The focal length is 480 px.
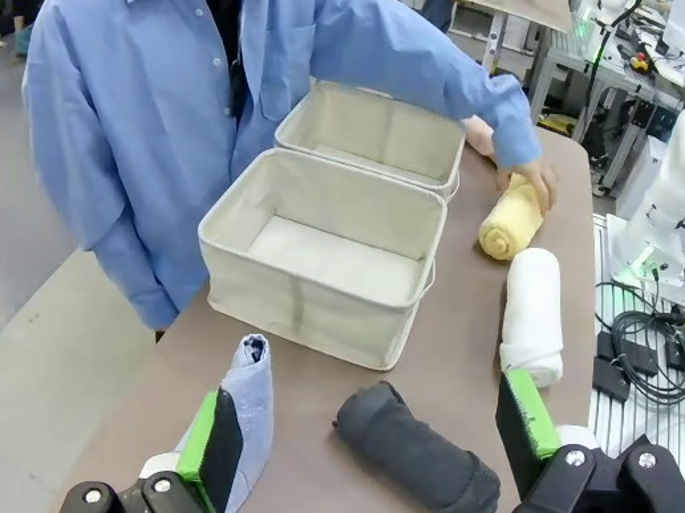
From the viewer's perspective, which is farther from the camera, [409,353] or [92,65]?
[409,353]

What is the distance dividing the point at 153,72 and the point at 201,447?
53.9 cm

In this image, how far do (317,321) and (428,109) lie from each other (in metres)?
0.435

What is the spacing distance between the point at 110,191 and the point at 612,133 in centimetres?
301.1

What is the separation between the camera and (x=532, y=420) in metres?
0.109

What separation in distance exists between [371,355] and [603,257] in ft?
2.424

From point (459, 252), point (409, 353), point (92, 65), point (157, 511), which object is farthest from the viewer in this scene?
point (459, 252)

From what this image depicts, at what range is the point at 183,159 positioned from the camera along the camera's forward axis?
0.628 meters

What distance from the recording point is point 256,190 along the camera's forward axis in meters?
0.708

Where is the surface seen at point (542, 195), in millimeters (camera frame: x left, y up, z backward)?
(-347, 105, -782)

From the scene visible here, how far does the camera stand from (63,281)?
169.2cm

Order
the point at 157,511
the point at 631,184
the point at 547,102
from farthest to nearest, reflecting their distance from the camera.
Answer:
1. the point at 547,102
2. the point at 631,184
3. the point at 157,511

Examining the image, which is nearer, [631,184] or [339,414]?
[339,414]

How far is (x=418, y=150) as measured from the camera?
34.44 inches

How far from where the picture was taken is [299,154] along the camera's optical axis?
69.7cm

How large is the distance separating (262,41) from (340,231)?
320 mm

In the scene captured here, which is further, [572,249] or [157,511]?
[572,249]

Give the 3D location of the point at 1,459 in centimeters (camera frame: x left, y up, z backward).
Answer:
(109.1, -66.3, -117.8)

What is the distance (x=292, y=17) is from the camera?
647 millimetres

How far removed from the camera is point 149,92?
53.8 centimetres

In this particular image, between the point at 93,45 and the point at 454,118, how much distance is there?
0.586 m

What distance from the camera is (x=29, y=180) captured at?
2.116 m

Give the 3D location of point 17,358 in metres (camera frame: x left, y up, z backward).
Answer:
(1.169, -0.374, -1.436)
